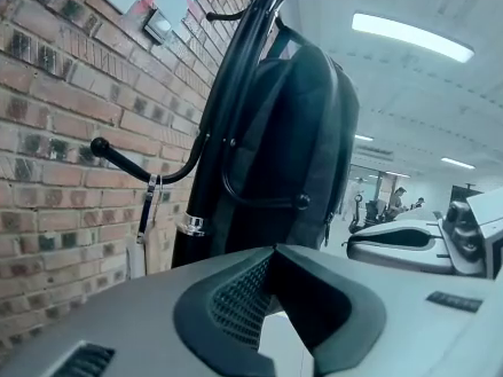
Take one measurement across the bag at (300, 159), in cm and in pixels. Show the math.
Actual span ≈ 15.0 cm
Edges: (237, 143), (348, 172)
Span in pixels = √((348 - 237)² + (172 - 143)²) = 115 px
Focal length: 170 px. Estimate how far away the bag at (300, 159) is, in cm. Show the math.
Distance = focal length · actual span / span in pixels = 170 · 15.0 / 115 = 22.2 cm
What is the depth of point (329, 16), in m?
1.515
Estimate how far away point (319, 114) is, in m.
0.196
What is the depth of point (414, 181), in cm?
387.7
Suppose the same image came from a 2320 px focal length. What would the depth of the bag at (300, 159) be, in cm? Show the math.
Distance = focal length · actual span / span in pixels = 2320 · 15.0 / 115 = 302.6 cm
